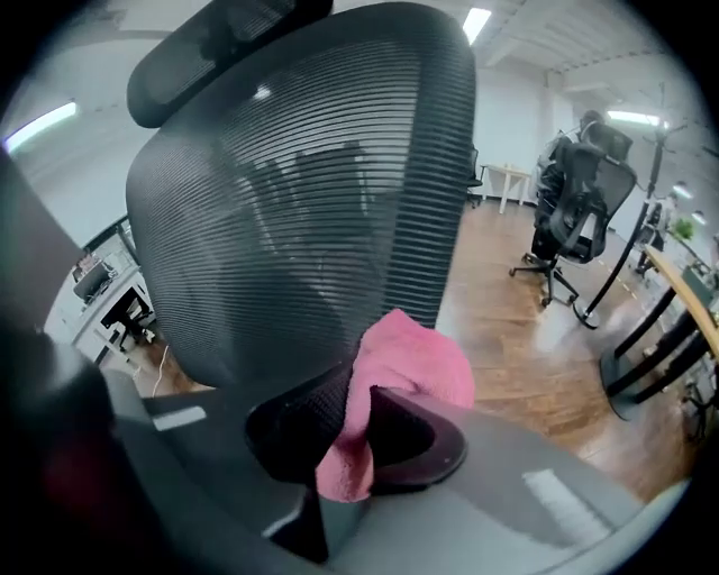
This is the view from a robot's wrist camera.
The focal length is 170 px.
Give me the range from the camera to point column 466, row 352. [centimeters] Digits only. 81.4
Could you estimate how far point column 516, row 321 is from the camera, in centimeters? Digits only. 86.8
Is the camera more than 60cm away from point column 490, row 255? yes
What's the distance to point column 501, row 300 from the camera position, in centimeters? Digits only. 101.7
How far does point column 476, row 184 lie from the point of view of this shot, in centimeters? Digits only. 231.4
